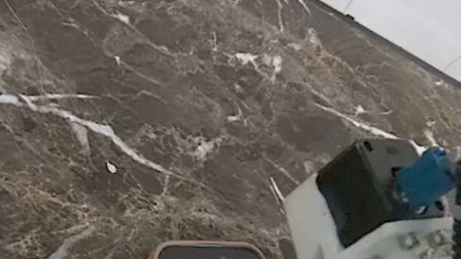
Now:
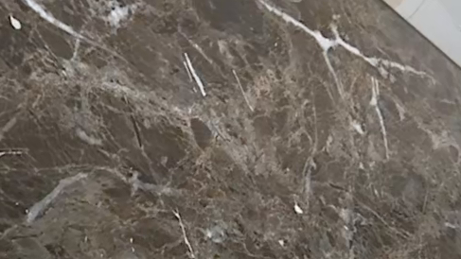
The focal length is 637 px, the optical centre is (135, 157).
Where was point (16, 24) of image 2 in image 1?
[112, 168]
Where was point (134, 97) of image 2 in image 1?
[222, 224]
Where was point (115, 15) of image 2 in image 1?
[202, 149]
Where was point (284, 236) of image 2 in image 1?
out of view
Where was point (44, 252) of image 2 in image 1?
out of view
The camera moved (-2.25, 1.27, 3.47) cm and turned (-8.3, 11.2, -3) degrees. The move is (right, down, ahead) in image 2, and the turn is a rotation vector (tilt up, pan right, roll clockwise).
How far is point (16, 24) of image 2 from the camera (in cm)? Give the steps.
Match in image 1: (112, 168)
Lens distortion: small, but non-square pixels can throw off triangulation
Estimated depth ≈ 30.2 cm
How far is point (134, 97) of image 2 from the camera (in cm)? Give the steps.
Match in image 1: (222, 224)
Lens distortion: small
With the camera's turn undone = (222, 224) rotated by (8.3, -11.2, 3) degrees = (95, 132)
Disparity in x = 95 - 134 = -39 px
Pixels from centre = 95 - 135 = -40 px
Depth = (focal length * move right - pixels from centre * move ahead) / disparity = (637 * (-2.25) - (-40) * 3.47) / (-39) = (-1433.25 - (-138.8)) / (-39) = -1294.45 / (-39) = 33.2 cm
